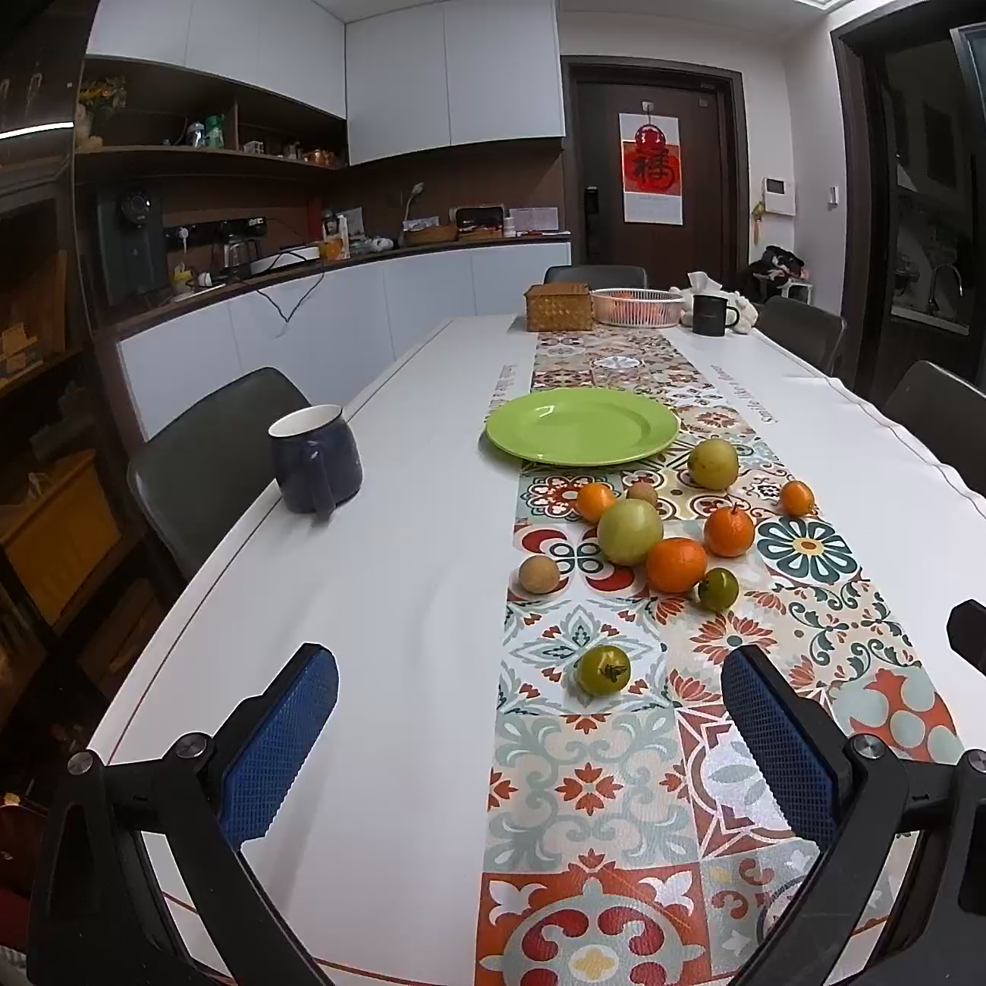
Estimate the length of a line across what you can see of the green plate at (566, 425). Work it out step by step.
Actual span ≈ 21.7 cm
Opposite edges: (486, 427), (678, 427)
Apparent span = 678 - 486 = 192 px
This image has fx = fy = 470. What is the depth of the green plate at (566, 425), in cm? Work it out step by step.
Depth = focal length * actual span / apparent span = 470 * 21.7 / 192 = 53.1 cm
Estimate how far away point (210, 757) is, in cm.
6.0
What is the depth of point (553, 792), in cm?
19.9
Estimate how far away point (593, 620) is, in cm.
29.6
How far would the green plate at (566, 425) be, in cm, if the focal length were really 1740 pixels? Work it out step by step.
Depth = focal length * actual span / apparent span = 1740 * 21.7 / 192 = 196.7 cm
